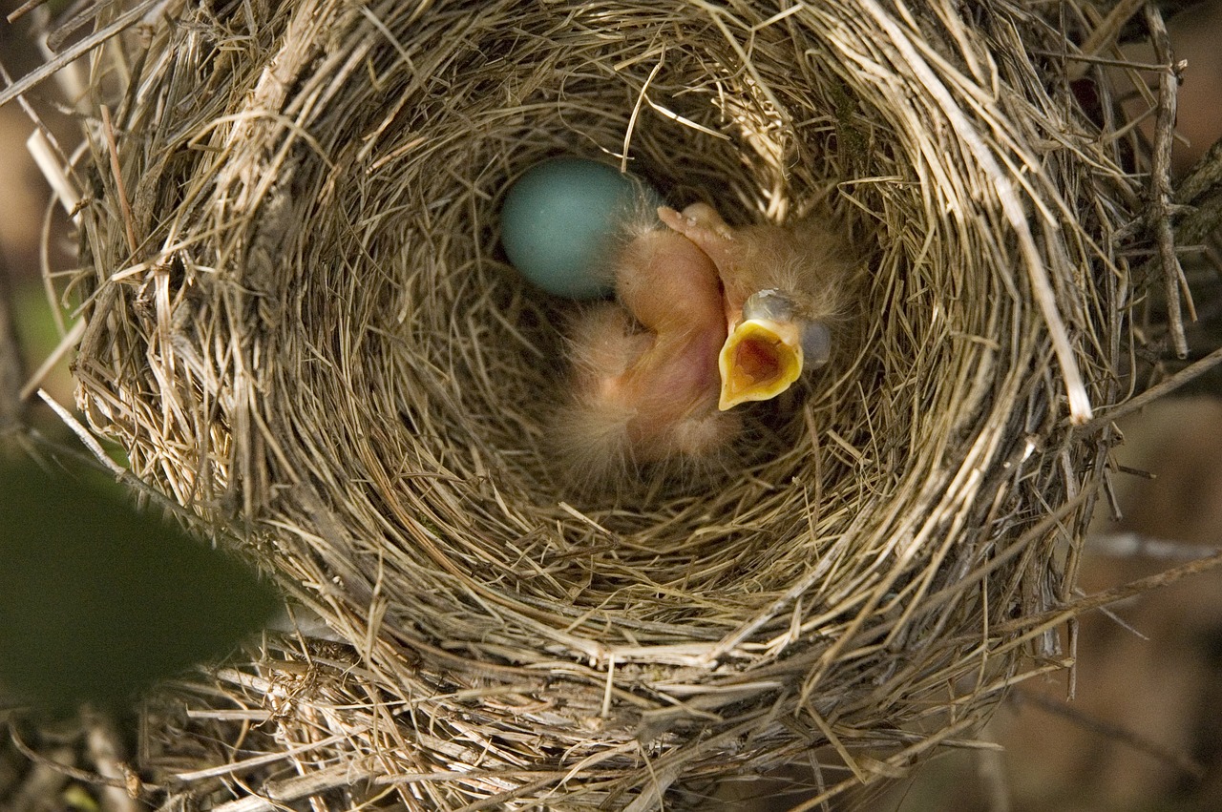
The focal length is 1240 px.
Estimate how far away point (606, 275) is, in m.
0.186
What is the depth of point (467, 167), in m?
0.184
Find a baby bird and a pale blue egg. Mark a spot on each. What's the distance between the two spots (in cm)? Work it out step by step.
Baby bird: pixel (695, 337), depth ~ 18.0 cm
Pale blue egg: pixel (570, 223), depth ~ 18.2 cm
Gap across the image ~ 2.5 cm
Depth gap = 18.2 - 18.0 = 0.2 cm
Straight-line distance = sqrt(gap across the image**2 + depth gap**2) = sqrt(2.5**2 + 0.2**2) = 2.5 cm
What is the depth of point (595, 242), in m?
0.183
